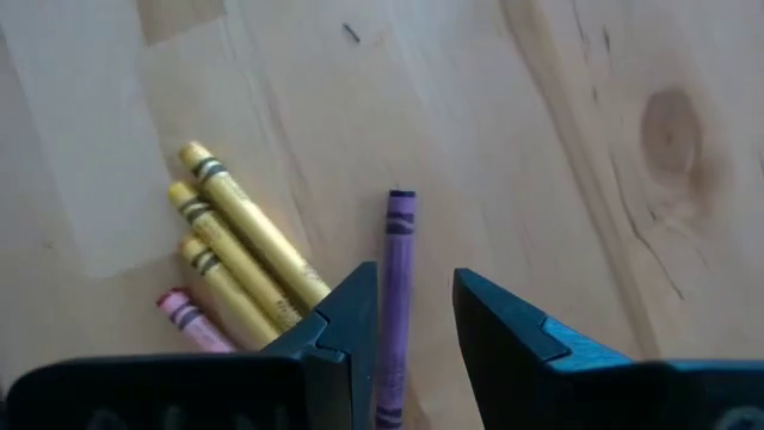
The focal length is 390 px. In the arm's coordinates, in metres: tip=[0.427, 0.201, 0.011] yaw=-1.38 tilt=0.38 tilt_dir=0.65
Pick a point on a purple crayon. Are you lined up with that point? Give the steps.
Purple crayon: at (396, 298)
Going straight down, the gripper lands at: (430, 273)
Error right in the image ≈ -0.010 m
Error up in the image ≈ -0.007 m
Image right, in the arm's axes = (cos(yaw), sin(yaw)) = (cos(-1.38), sin(-1.38)) = (0.190, -0.982)
Image up, in the arm's axes = (-sin(yaw), cos(yaw)) = (0.982, 0.190)
Move = error right · image right + error up · image up = -0.010 · (0.190, -0.982) + (-0.007) · (0.982, 0.190) = (-0.009, 0.008) m
Goal = tip + move = (0.427, 0.201) + (-0.009, 0.008) = (0.418, 0.209) m
Distance to move = √((-0.009)² + 0.008²) = 0.012 m
Lined up (within 0.02 m)? 0.012 < 0.02, so yes
